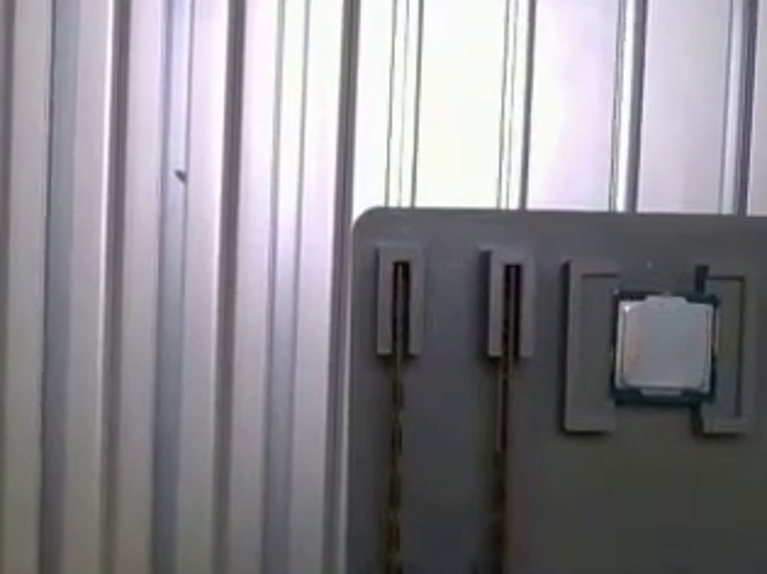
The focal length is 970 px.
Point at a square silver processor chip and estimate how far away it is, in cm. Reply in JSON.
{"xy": [665, 334], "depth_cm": 32.1}
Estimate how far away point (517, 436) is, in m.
0.334
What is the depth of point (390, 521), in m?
0.331
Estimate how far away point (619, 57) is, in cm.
33.6
